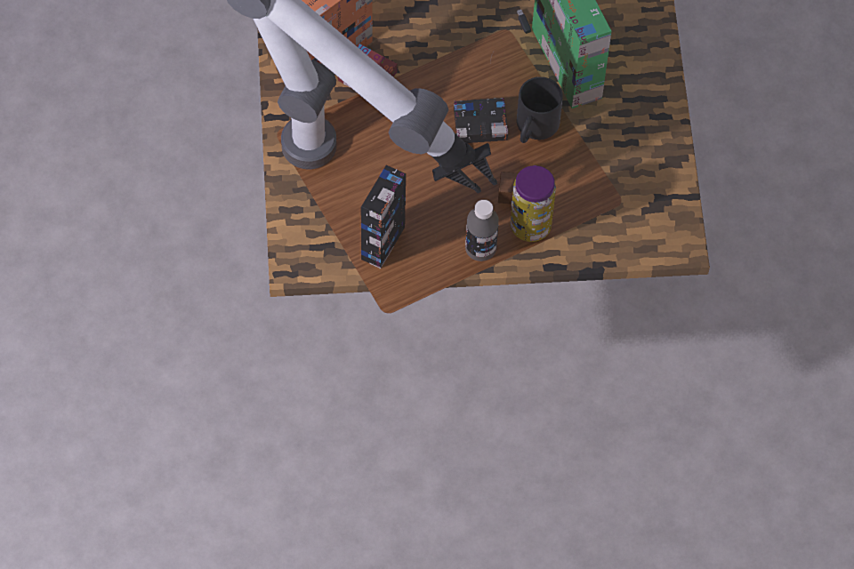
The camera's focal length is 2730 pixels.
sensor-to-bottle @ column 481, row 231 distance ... 4.65 m
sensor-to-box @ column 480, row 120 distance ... 4.84 m
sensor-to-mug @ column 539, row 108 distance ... 4.88 m
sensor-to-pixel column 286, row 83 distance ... 4.62 m
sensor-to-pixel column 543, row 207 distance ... 4.65 m
